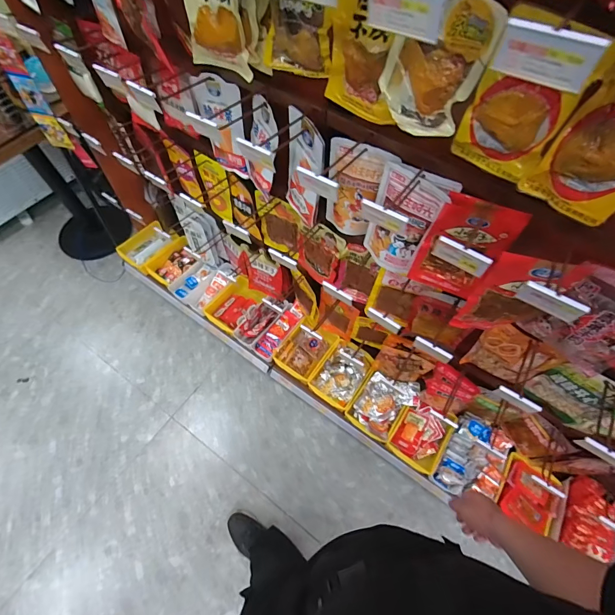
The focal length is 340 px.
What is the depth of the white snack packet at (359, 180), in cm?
80.2
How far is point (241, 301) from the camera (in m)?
1.46
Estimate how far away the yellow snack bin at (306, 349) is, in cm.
142.5
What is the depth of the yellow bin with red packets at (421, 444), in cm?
128.0
